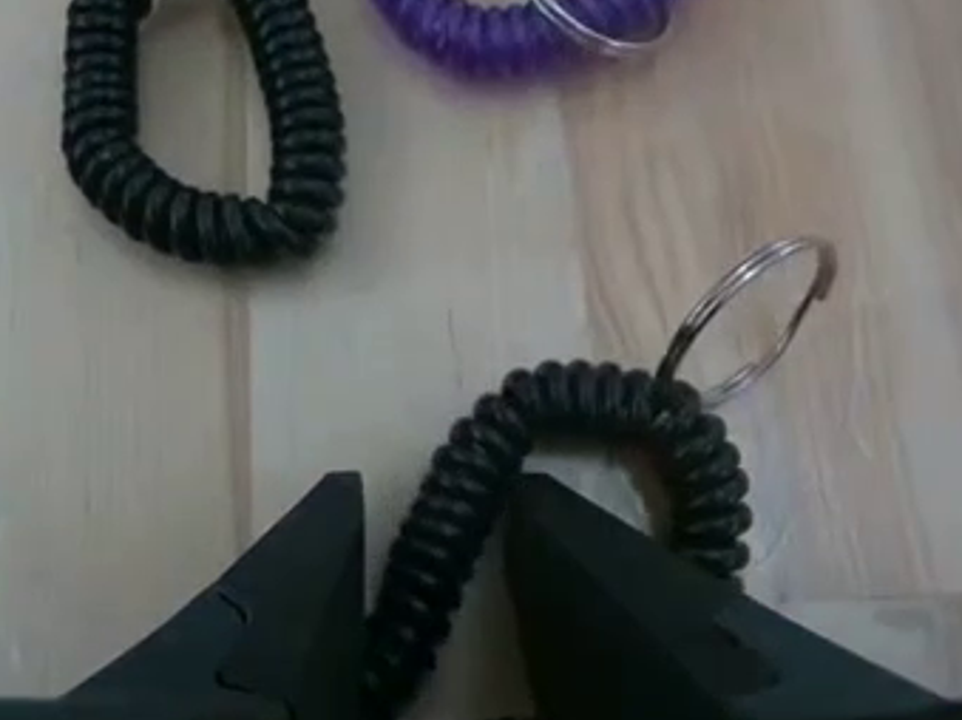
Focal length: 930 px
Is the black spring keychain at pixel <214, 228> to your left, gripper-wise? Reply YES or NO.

YES.

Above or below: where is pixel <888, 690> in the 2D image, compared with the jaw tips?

Below.

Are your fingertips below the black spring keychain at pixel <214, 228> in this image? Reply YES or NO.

YES.

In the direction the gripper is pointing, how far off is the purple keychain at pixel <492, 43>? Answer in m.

0.012 m forward.

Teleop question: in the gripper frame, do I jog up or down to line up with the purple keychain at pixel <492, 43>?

Up.

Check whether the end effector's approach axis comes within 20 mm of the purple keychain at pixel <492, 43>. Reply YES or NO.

NO.

